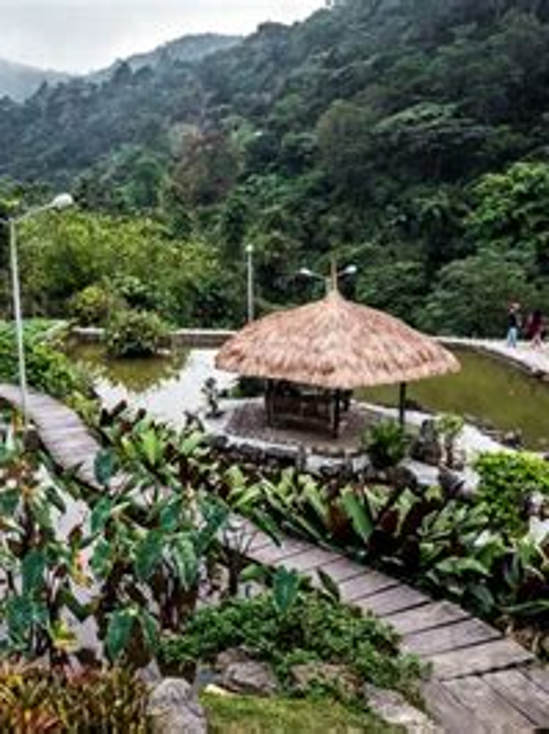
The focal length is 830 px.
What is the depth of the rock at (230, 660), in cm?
508.6
